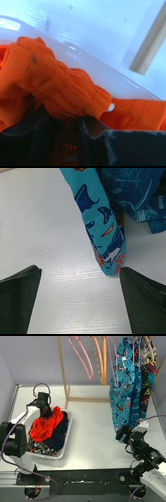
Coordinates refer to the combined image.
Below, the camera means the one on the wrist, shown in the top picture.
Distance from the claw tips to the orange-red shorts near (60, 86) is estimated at 5.7 cm.
